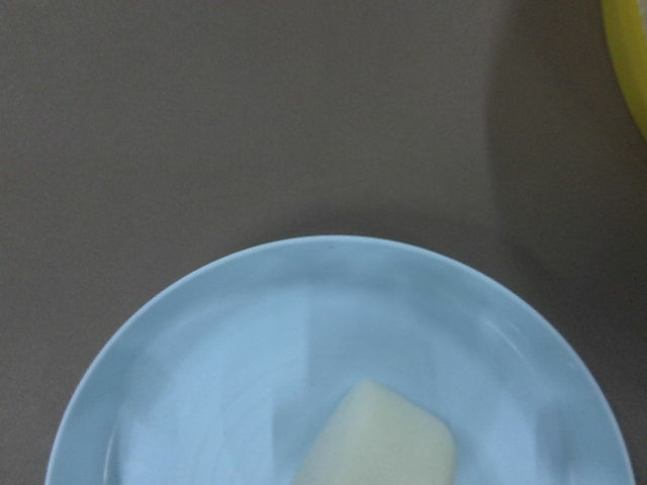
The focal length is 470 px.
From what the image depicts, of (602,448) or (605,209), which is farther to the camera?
(605,209)

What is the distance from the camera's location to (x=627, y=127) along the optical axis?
16.4 cm

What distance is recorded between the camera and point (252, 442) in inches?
6.48

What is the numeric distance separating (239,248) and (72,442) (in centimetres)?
8.2

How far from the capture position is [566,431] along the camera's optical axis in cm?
15.0

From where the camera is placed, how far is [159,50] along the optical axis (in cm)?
17.1

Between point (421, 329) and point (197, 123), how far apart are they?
0.108 m

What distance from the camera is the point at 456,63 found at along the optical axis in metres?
0.166

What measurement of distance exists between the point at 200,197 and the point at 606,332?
151 millimetres

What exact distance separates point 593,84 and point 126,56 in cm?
16.8

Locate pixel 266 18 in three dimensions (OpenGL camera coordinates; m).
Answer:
(-0.021, 0.082, -0.170)

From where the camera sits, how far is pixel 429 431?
15.8 centimetres

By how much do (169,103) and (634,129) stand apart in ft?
0.543

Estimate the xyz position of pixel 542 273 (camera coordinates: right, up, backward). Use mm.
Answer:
(77, -10, -165)

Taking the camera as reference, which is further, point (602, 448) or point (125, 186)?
point (125, 186)

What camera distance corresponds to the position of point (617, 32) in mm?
157

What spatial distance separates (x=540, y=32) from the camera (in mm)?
165

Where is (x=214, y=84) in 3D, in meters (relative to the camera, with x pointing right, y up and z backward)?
(-0.039, 0.058, -0.170)

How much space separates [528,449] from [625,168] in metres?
0.102

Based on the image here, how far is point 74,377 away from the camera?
6.79 inches
